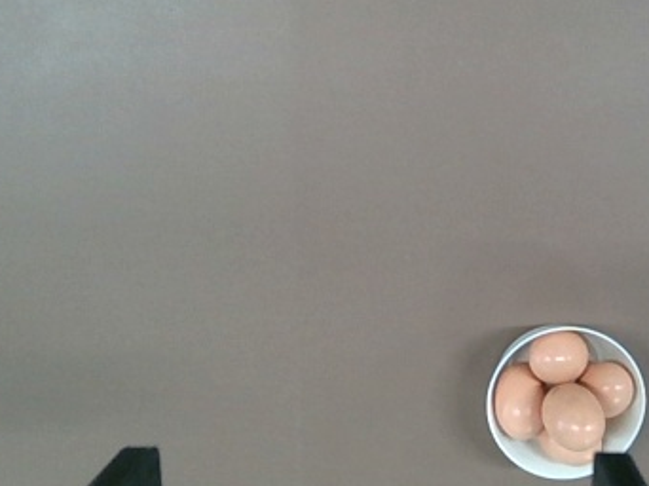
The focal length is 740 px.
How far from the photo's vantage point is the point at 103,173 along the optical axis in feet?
1.922

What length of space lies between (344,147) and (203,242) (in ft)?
0.431

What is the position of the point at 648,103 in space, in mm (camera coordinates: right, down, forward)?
(243, -105, 522)

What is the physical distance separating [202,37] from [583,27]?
284 mm

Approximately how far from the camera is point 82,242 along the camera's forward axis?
59.8cm

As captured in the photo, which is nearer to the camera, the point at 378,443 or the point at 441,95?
the point at 441,95

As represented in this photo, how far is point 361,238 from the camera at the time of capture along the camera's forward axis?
57.0 centimetres

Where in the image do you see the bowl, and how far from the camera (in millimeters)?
(522,452), 545 millimeters

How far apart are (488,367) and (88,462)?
0.331 m

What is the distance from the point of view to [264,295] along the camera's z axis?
23.16 inches

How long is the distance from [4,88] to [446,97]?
13.08 inches

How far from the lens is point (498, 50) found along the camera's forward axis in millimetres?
530

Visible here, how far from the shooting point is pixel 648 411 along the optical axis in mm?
567

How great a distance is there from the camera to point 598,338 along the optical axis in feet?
1.787

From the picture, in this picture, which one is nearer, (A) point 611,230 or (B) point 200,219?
(A) point 611,230

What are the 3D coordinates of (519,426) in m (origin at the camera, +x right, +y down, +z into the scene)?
(0.142, 0.134, 0.532)

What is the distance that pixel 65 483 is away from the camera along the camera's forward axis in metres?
0.639
